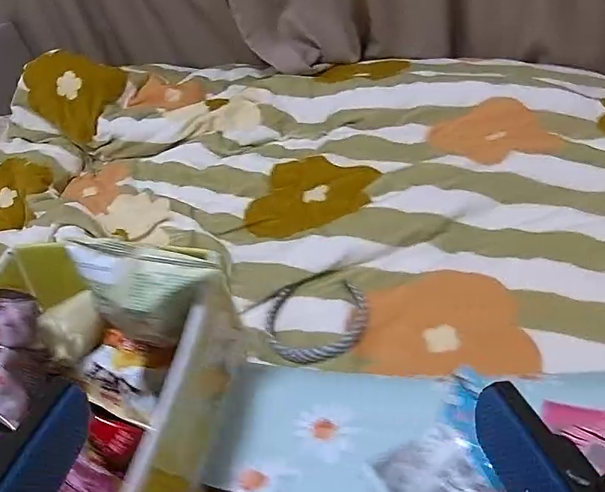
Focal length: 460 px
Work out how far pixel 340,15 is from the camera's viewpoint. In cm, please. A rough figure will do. It's roughly 116 centimetres from the lens.
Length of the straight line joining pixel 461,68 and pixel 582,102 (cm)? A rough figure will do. approx 34 centimetres
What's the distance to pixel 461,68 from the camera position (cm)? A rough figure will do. The depth is 109 centimetres.
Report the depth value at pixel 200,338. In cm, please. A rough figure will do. 32 centimetres.
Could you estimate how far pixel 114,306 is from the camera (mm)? Approximately 307 millimetres.
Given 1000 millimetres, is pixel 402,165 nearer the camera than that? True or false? True.
